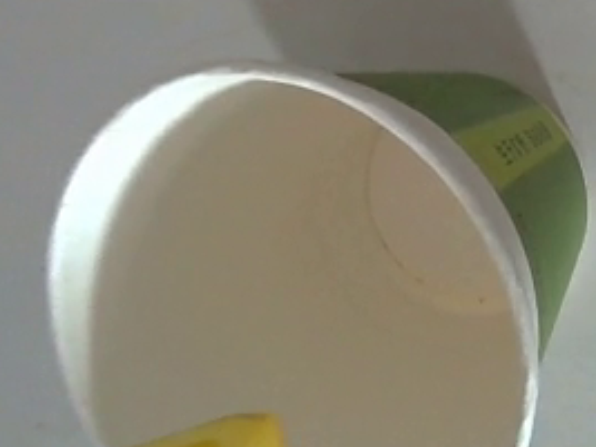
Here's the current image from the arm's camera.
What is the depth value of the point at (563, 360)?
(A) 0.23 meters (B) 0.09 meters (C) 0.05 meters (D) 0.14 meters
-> A
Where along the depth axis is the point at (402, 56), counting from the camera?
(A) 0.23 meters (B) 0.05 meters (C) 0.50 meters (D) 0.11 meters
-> A
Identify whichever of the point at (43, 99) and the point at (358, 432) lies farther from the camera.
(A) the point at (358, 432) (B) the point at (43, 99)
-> B
